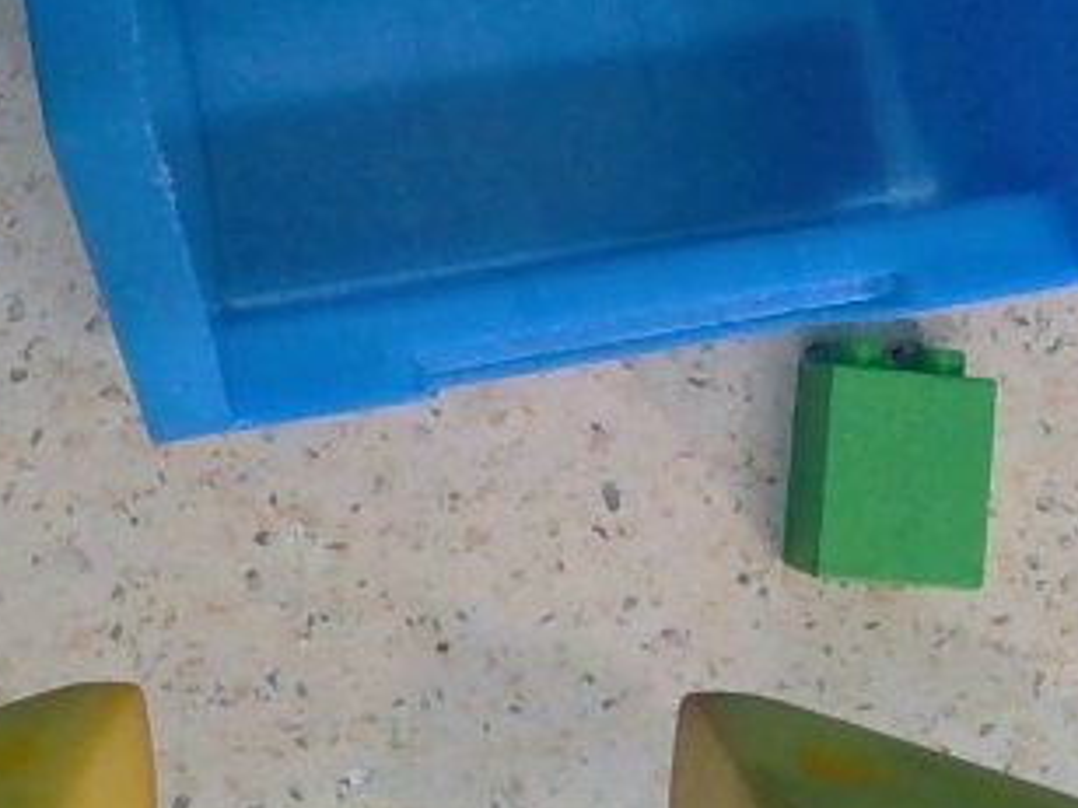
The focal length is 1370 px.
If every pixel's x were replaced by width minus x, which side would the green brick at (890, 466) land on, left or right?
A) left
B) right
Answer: A
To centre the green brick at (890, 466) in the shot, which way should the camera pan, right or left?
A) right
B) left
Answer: A
